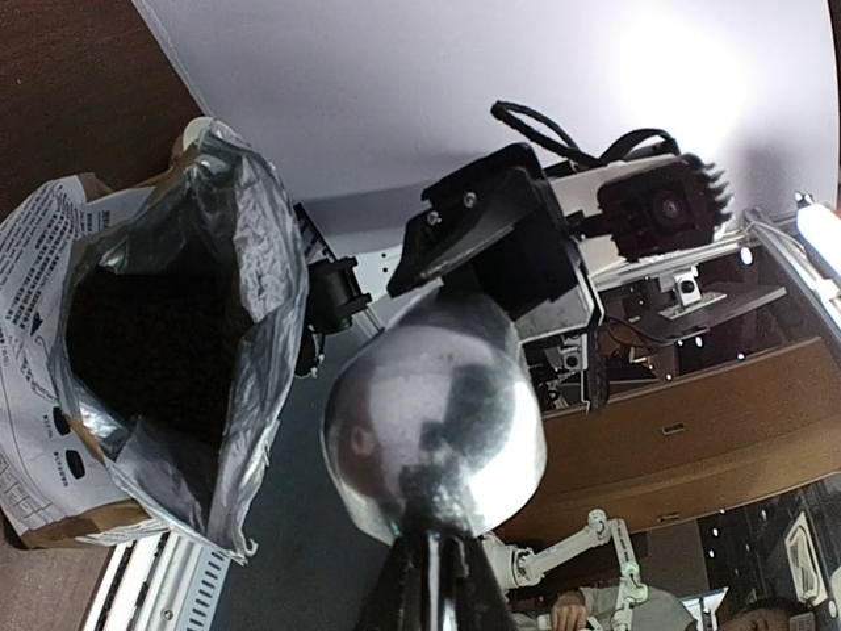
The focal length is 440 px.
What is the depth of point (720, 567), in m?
3.58
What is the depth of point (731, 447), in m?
2.25
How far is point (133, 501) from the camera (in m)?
0.18
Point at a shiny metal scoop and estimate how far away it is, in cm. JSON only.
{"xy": [434, 443], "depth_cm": 8.8}
